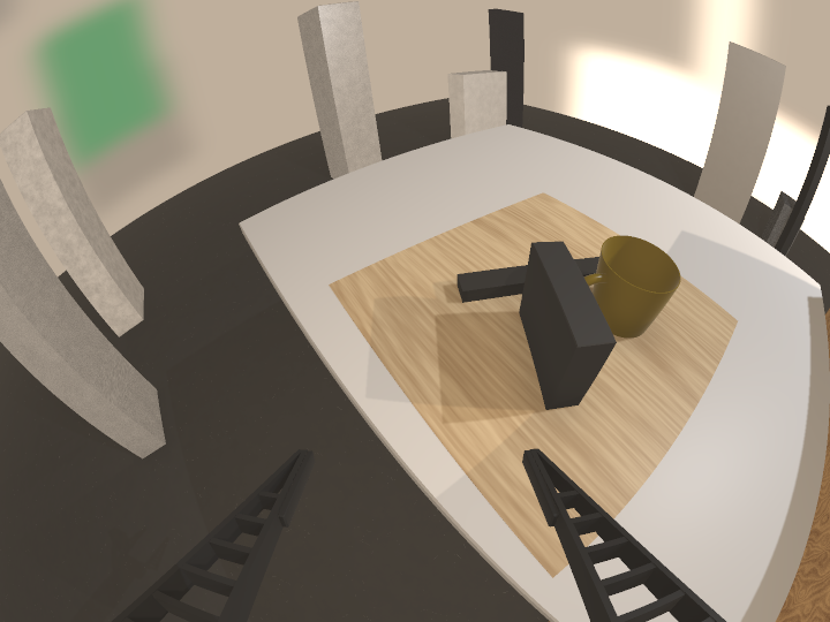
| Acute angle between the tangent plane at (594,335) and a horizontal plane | 0° |
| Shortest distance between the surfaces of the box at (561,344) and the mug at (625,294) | 0.3 in |
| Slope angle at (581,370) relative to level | 90° |
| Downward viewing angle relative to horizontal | 46° |
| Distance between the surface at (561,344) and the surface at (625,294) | 4.2 in |
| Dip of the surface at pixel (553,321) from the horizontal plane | 90° |
